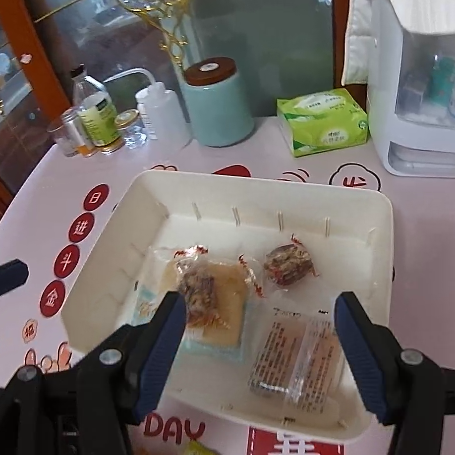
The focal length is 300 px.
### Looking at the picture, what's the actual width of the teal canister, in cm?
10.0

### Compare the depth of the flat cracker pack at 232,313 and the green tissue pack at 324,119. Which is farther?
green tissue pack

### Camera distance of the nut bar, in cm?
30.2

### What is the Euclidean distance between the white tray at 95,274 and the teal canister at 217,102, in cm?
31.3

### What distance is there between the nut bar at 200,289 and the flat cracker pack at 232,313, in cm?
4.3

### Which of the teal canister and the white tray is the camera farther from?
teal canister

